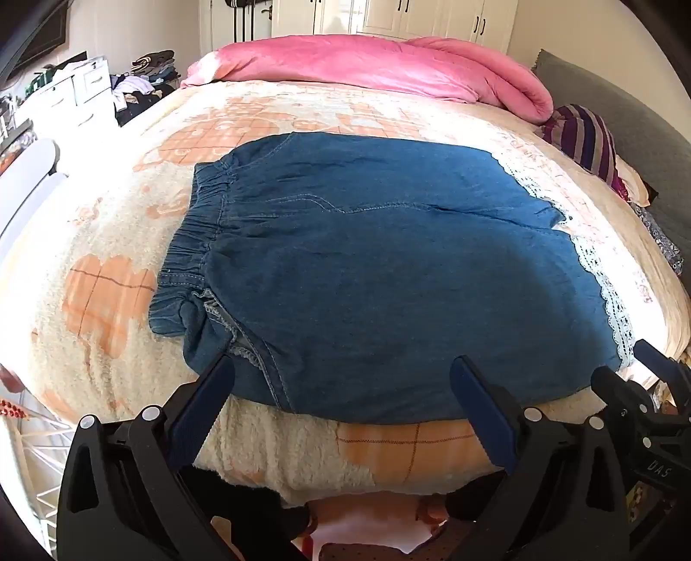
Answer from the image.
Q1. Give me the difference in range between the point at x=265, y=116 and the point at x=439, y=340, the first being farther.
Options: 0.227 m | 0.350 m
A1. 0.227 m

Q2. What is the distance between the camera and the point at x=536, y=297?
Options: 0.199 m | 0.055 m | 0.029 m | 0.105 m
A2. 0.199 m

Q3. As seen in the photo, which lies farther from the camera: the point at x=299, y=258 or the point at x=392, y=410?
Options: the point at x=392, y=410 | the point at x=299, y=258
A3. the point at x=299, y=258

